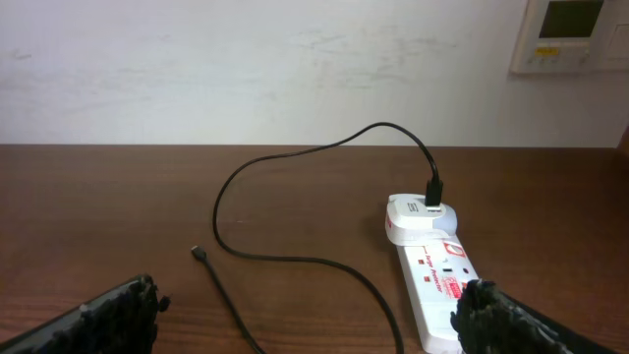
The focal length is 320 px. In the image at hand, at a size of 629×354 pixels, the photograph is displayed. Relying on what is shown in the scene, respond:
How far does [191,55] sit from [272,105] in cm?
16.5

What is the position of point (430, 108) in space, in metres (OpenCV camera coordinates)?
(0.218, -0.123, 0.582)

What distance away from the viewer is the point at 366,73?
21.98 inches

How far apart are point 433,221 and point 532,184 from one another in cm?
27.8

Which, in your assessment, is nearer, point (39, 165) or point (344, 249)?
point (344, 249)

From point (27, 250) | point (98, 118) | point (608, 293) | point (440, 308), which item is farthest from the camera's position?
point (98, 118)

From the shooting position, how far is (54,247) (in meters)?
0.37

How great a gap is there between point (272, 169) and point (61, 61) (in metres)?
0.43

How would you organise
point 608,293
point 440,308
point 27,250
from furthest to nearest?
point 27,250
point 608,293
point 440,308

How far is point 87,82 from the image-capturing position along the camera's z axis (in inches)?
23.05

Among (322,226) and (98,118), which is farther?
(98,118)

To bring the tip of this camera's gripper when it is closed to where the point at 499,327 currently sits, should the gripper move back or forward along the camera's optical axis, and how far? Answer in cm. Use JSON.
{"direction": "back", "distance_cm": 1.9}

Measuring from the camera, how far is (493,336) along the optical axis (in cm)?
7.9

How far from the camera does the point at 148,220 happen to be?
0.42m

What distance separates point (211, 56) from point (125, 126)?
0.763 feet

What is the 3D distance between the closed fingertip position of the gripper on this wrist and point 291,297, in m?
0.23

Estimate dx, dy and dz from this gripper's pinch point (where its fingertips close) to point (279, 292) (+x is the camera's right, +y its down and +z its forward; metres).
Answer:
(-0.031, 0.079, 0.216)

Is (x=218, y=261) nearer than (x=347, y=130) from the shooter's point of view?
Yes

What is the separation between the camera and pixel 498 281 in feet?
1.04

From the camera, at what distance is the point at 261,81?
57.2 cm

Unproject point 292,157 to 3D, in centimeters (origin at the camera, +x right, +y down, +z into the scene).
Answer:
(-3.5, -3.3, 57.8)

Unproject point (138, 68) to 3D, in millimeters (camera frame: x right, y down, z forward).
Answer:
(-312, -193, 570)

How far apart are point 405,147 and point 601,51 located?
1.125 feet

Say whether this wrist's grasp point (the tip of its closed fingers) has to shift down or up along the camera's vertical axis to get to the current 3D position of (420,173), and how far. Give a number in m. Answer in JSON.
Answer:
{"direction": "up", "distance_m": 0.039}

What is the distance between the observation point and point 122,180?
0.51 m

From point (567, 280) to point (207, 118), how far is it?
58.2 centimetres

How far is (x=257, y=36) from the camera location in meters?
0.54
